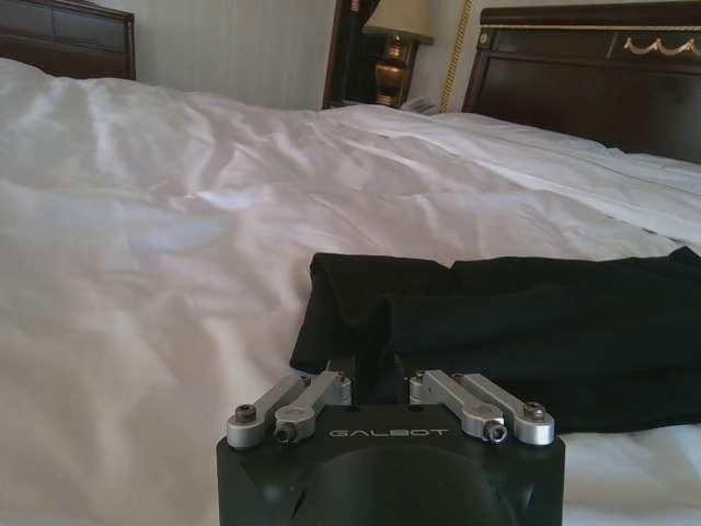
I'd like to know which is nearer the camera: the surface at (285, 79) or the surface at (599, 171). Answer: the surface at (599, 171)
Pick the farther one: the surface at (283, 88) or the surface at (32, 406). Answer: the surface at (283, 88)
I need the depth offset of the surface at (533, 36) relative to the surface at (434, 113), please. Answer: -1.3ft
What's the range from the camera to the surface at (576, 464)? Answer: 0.7ft
